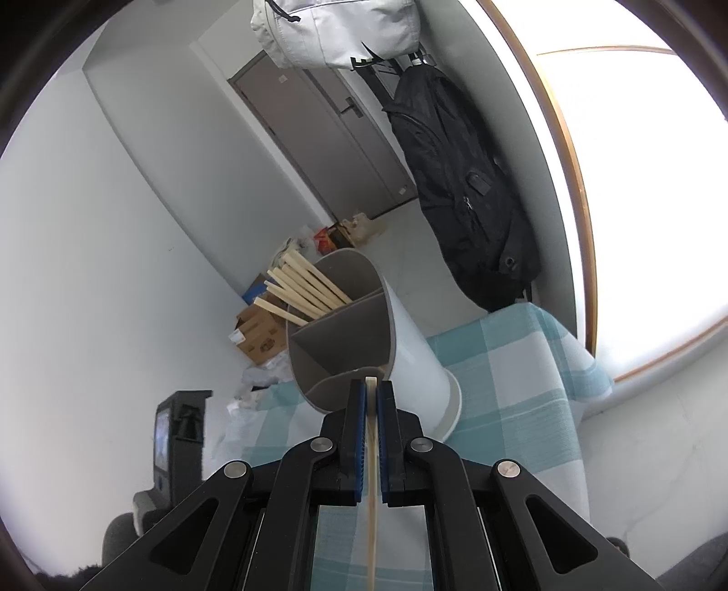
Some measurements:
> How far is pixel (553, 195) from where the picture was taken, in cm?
22.8 cm
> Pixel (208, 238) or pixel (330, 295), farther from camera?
Pixel (208, 238)
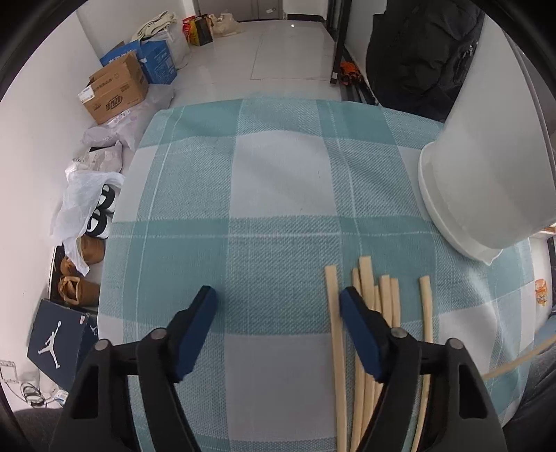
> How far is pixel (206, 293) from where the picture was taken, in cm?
10.4 cm
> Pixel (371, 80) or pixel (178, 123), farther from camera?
Pixel (371, 80)
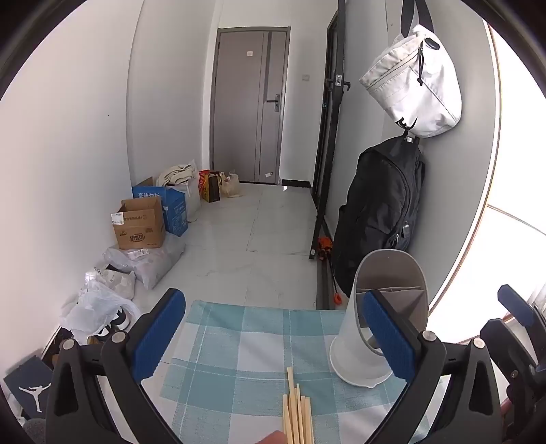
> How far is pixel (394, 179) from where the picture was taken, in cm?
40.4 cm
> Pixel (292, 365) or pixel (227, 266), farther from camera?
Pixel (227, 266)
